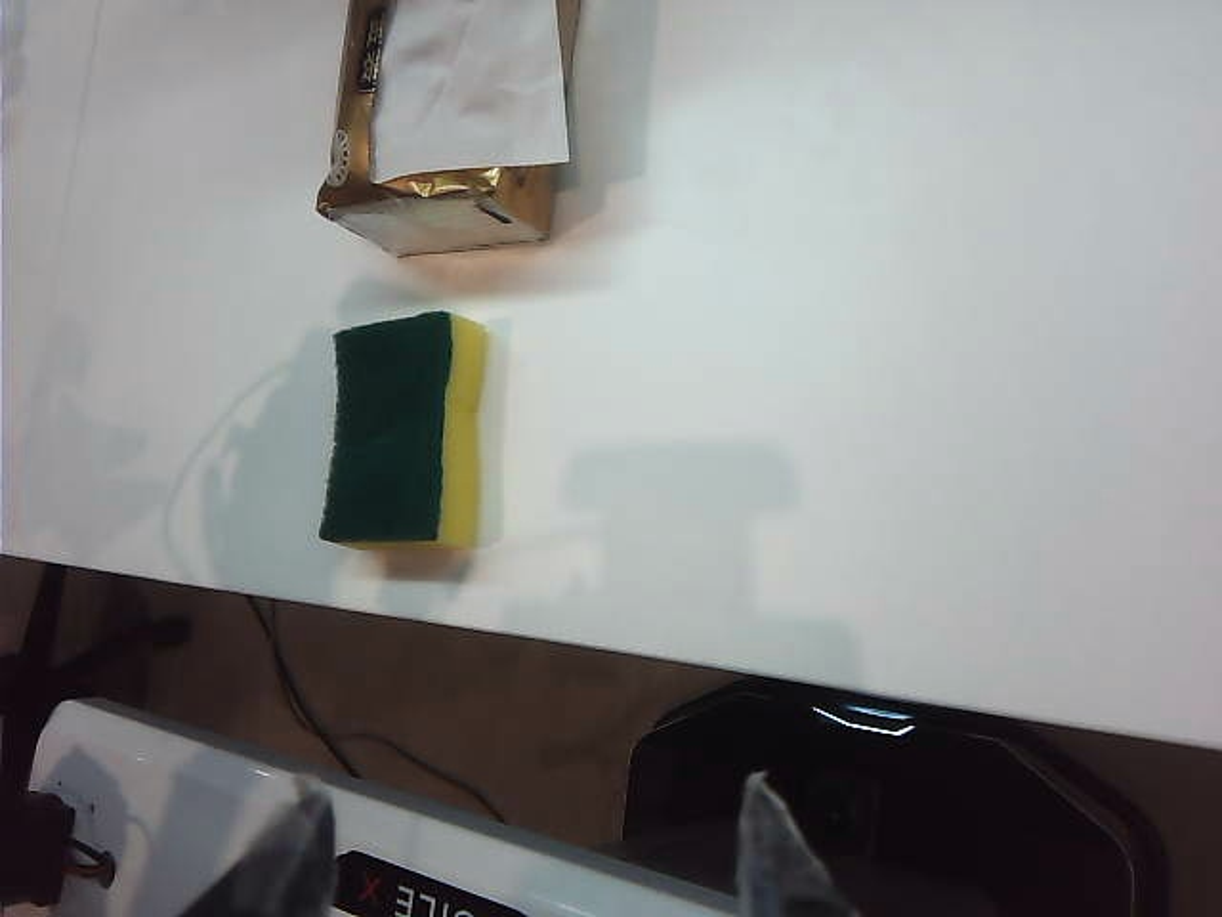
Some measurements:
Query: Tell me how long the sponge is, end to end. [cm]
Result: 10.2 cm.
